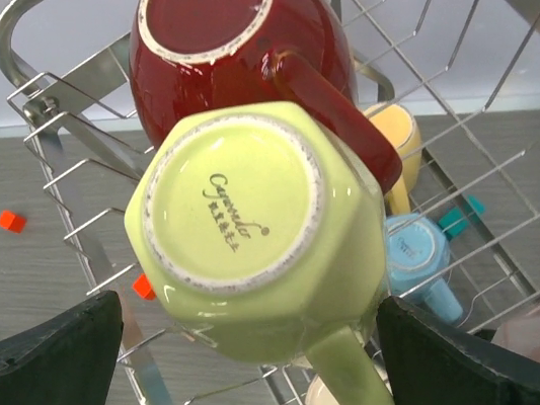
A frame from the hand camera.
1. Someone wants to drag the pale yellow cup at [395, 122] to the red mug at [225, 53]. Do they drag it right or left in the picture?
left
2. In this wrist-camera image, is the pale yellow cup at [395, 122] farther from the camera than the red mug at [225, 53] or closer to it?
farther
